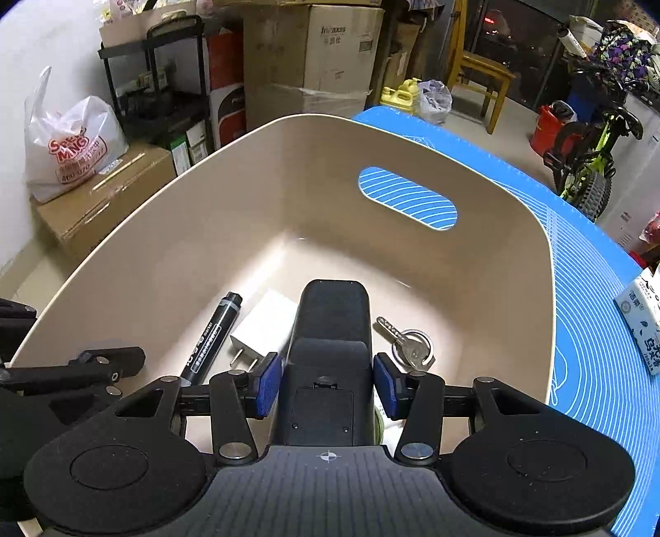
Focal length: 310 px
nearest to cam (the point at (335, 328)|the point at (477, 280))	point at (335, 328)
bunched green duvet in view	no
